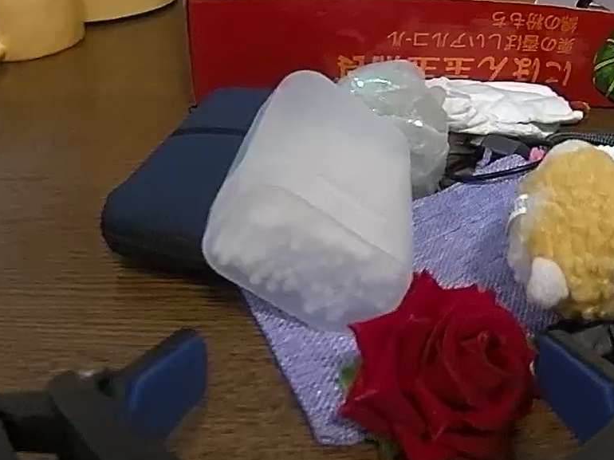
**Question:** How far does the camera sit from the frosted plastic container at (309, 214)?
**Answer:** 17.5cm

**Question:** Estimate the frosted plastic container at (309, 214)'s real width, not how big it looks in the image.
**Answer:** 6.4cm

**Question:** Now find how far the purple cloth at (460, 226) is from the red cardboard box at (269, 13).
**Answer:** 16.9cm

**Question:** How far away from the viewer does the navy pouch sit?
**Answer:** 21.0cm

